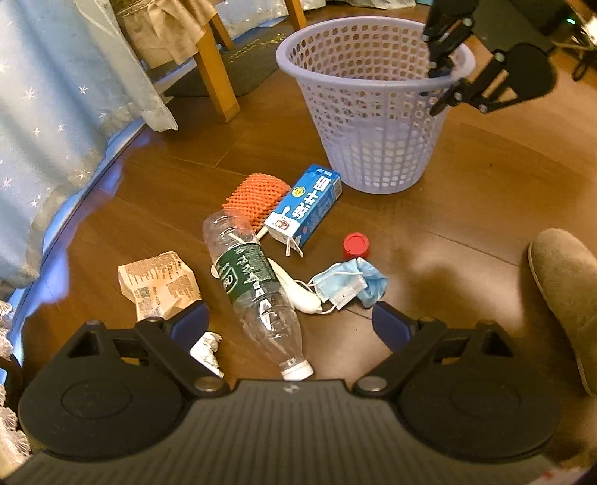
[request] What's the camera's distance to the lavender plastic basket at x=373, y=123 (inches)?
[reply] Estimated at 10.6in.
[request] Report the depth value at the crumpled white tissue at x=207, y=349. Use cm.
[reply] Close to 29.4cm.
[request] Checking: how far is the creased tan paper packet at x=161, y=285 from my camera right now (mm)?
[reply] About 326mm from the camera.
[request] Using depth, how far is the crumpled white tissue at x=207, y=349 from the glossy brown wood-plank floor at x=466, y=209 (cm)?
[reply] ~40.1cm
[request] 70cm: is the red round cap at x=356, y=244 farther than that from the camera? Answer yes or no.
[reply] no
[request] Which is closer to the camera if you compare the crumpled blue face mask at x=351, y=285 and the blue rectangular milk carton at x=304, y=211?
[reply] It's the crumpled blue face mask.
